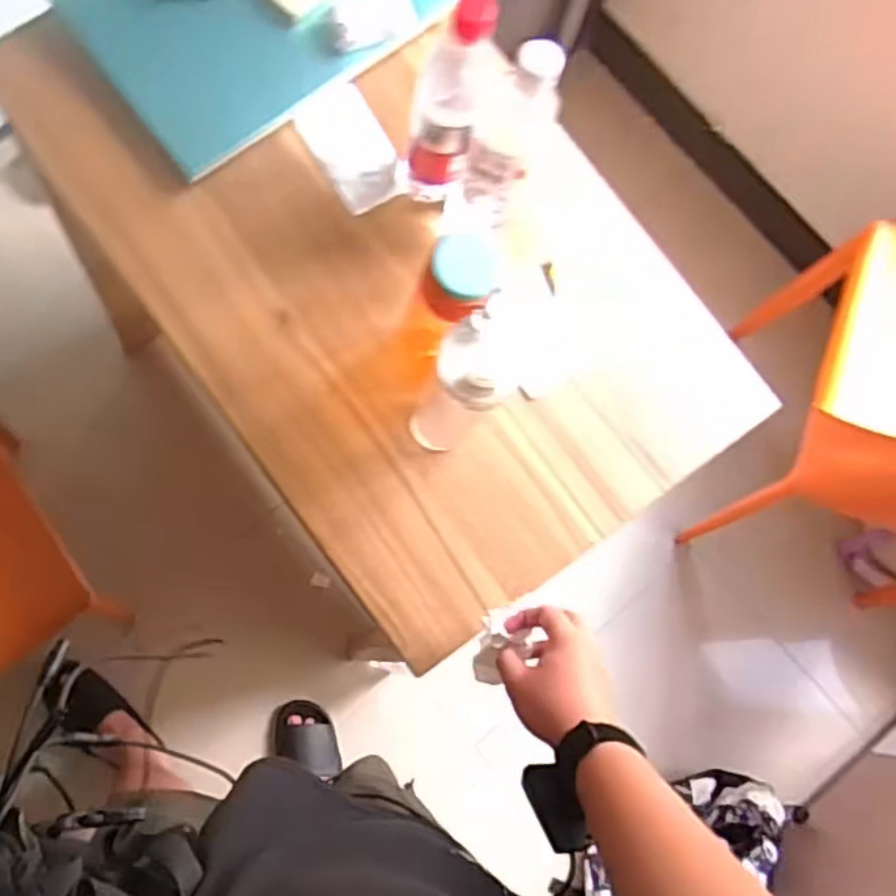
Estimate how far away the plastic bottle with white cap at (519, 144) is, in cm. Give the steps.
Edges: (556, 42), (471, 212)
True span ~ 17.4 cm
Span in pixels = sqrt((556 - 471)**2 + (212 - 42)**2) = 190 px
Focal length ~ 780 px
Depth = focal length * true span / span in pixels = 780 * 17.4 / 190 = 71.4 cm
